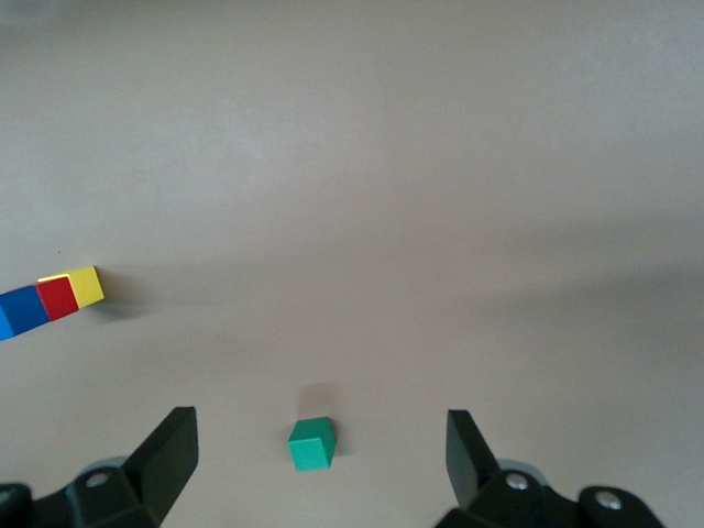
The distance separating the green cube from the fingertips is 44.0 centimeters.
